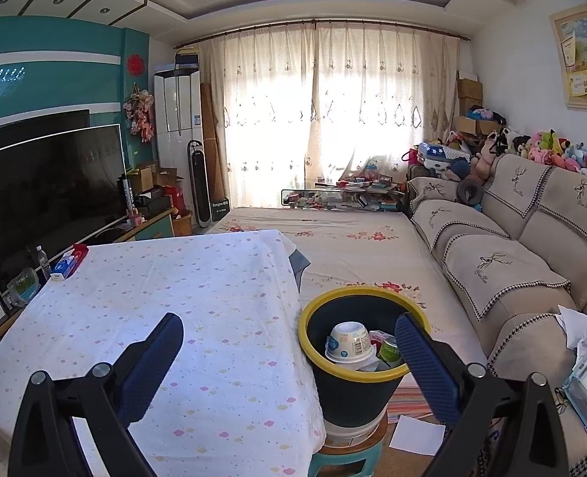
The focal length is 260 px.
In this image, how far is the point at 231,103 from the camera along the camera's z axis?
8.761ft

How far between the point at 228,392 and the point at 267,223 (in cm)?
205.1

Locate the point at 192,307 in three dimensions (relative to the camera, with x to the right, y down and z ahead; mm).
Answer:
(-167, 113, 396)

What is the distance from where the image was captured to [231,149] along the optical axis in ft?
9.452

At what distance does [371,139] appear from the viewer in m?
2.618

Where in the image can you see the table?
[165, 306]

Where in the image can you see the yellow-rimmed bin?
[312,306]

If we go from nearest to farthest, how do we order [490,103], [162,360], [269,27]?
[162,360], [490,103], [269,27]

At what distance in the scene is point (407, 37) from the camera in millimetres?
2008

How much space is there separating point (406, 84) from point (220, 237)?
2.755 m

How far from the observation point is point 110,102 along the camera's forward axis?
175.3 centimetres

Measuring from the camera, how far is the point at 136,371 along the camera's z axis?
6.4cm

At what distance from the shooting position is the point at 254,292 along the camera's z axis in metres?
0.436

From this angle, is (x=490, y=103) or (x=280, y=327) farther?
(x=490, y=103)

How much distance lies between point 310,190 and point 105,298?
2.519 m

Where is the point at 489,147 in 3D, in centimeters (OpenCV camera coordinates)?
(175.7, -81.9, 172.0)

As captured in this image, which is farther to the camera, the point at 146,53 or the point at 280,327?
the point at 146,53

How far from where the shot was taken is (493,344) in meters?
0.715

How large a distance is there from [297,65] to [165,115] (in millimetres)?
1527
